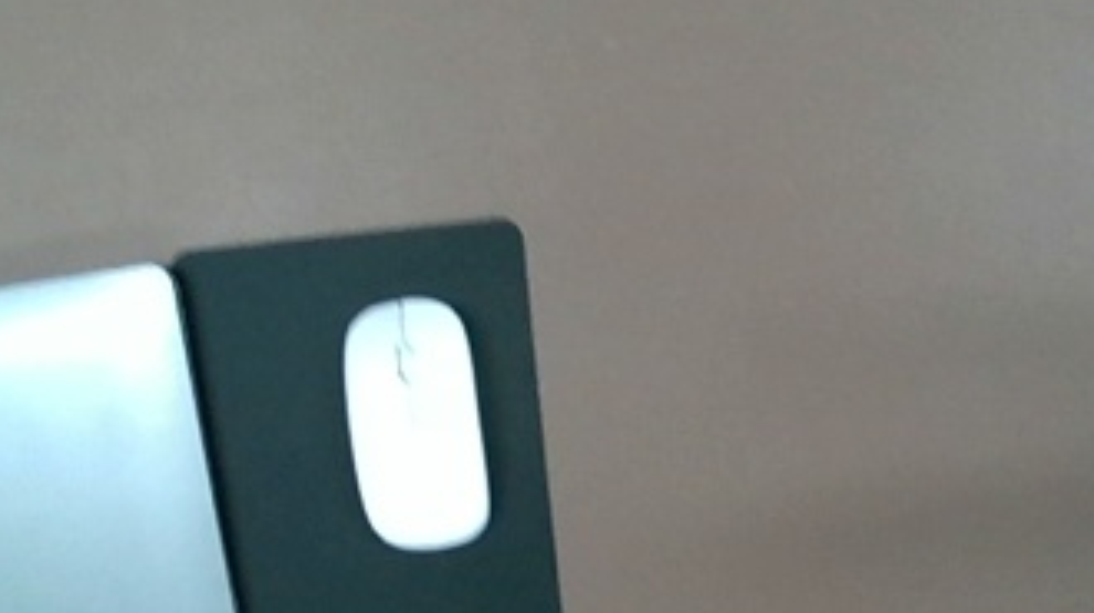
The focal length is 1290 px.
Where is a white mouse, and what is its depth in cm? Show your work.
Location: (409, 349)
Edge pixels: (398, 300), (431, 550)
Span in the image = sqrt((431 - 398)^2 + (550 - 300)^2) = 252 px
Actual span ≈ 11.6 cm
Distance from the camera = focal length * actual span / span in the image = 1290 * 11.6 / 252 = 59.4 cm
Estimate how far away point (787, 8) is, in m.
0.580
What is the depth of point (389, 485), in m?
0.593
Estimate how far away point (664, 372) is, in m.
0.598
